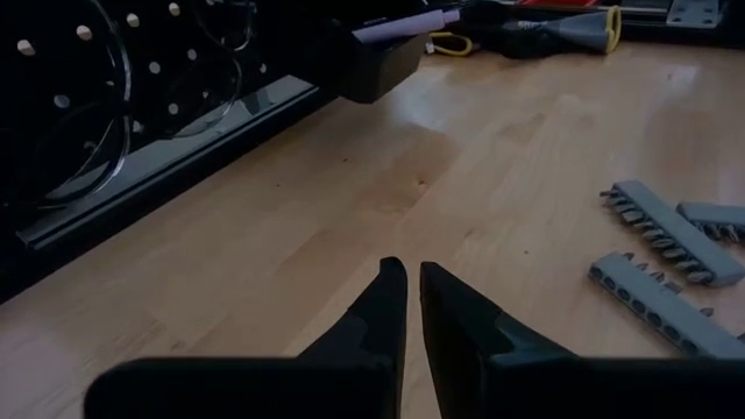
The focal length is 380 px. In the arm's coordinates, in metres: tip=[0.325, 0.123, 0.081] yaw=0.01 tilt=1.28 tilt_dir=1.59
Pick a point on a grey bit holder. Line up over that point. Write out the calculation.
Grey bit holder: at (712, 269)
Going straight down, the gripper lands at: (406, 416)
Gap right in the picture ~ 0.163 m
Gap up in the picture ~ 0.062 m
Picture right, in the arm's axes = (cos(yaw), sin(yaw)) = (cos(0.01), sin(0.01)) = (1.000, 0.010)
Picture up, in the arm's axes = (-sin(yaw), cos(yaw)) = (-0.010, 1.000)
Move = gap right * picture right + gap up * picture up = 0.163 * (1.000, 0.010) + 0.062 * (-0.010, 1.000) = (0.162, 0.064) m
Target = tip + move = (0.325, 0.123) + (0.162, 0.064) = (0.487, 0.187) m
Distance to move = sqrt(0.162**2 + 0.064**2) = 0.174 m
Lined up before the move (within 0.02 m)? 0.174 >= 0.02, so no
